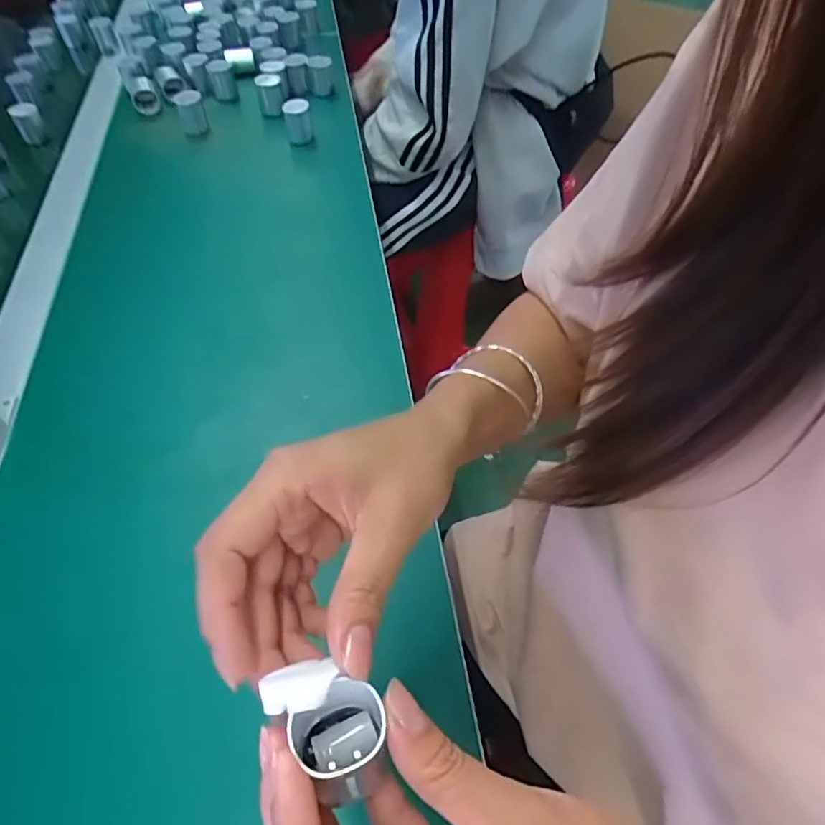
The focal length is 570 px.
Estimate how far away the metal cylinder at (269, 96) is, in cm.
69.7
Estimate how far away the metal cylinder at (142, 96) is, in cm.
73.4
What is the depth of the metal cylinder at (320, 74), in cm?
70.6
